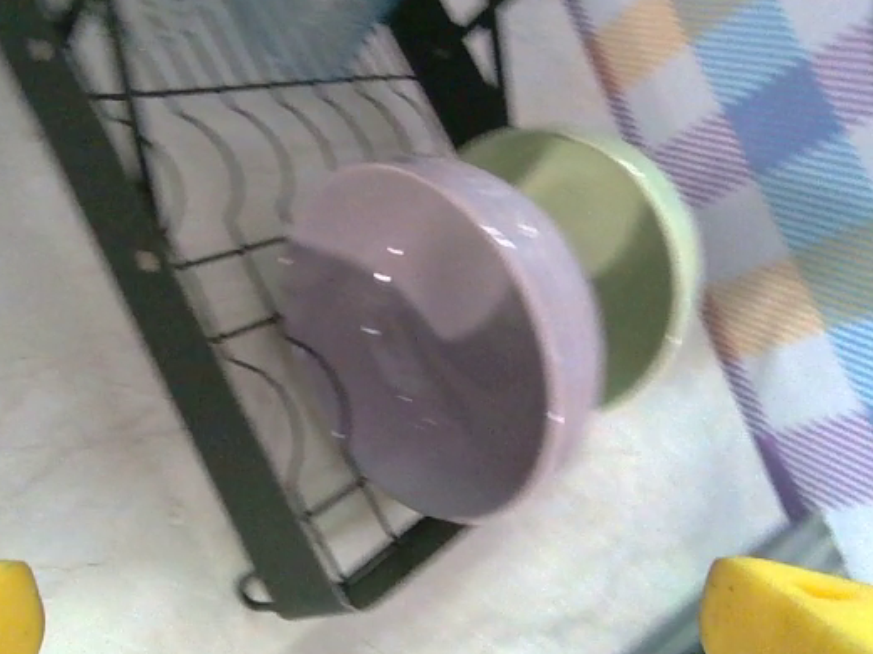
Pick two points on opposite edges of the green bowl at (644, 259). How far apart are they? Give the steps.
Physical span ≈ 11.8 cm
Edges: (545, 131), (672, 354)
Apparent span = √((672 - 545)² + (354 - 131)²) = 257 px
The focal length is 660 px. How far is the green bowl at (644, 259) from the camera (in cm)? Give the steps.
Depth = focal length · physical span / apparent span = 660 · 11.8 / 257 = 30.3 cm
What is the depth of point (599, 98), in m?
0.717
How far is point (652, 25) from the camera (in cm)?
77.1
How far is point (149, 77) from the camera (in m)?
0.334
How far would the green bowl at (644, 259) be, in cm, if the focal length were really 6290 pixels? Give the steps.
Depth = focal length · physical span / apparent span = 6290 · 11.8 / 257 = 288.8 cm
